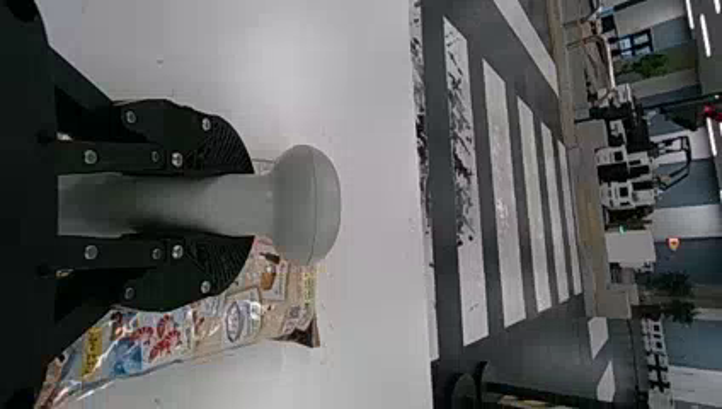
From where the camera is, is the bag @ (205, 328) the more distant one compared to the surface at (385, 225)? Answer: no
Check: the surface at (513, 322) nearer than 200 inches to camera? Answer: yes
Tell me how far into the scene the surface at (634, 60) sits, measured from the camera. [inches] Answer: approximately 491.3 inches
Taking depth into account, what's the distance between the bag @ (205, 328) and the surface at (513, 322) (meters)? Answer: approximately 3.169 meters
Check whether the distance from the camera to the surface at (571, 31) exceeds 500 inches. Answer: no
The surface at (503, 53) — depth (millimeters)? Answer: approximately 3730 millimeters
